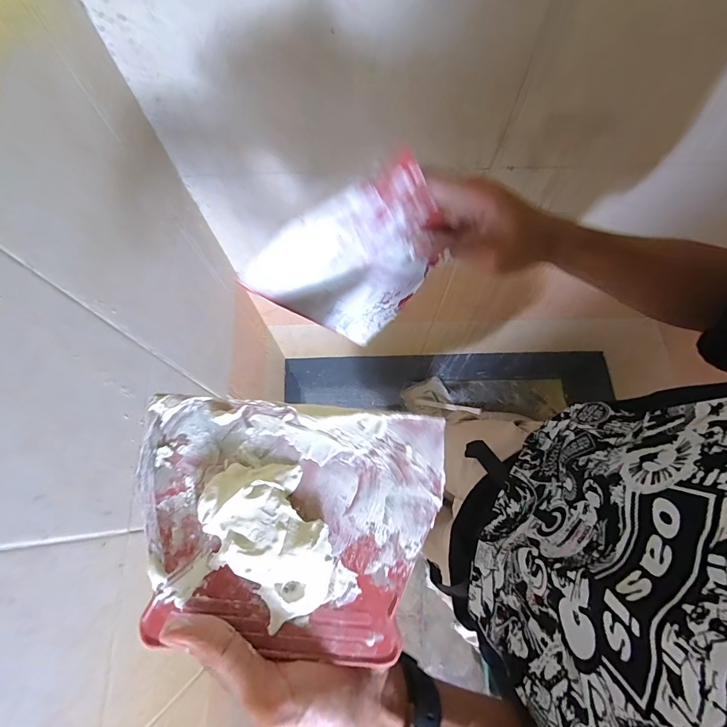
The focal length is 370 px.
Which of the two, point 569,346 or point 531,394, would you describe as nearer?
point 569,346

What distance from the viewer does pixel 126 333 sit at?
0.404 m

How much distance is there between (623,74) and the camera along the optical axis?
0.437 metres

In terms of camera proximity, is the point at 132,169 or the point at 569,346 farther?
the point at 569,346

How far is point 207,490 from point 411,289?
0.800 feet

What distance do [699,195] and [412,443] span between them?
718 mm

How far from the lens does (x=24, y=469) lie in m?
0.270

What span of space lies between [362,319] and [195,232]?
40.1cm

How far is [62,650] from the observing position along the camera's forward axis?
0.996 feet

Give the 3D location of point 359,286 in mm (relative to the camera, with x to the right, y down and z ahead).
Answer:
(-3, -64, 308)

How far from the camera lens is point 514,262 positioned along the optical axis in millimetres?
308

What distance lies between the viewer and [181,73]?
421mm

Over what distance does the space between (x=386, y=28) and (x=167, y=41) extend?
0.762 feet

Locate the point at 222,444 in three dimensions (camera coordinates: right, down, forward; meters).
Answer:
(-0.083, 0.047, 0.219)

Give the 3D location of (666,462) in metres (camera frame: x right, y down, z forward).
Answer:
(0.205, 0.067, 0.253)

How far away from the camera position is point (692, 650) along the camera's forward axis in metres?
0.178

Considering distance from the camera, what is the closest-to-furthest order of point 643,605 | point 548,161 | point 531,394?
point 643,605, point 548,161, point 531,394

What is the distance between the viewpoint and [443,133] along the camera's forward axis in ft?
1.719

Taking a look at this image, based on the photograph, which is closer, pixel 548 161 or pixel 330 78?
pixel 330 78

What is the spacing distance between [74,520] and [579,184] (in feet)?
2.526

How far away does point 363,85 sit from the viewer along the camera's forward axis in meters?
0.446

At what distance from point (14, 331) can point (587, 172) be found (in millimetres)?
721

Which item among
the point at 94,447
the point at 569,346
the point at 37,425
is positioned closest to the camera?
the point at 37,425
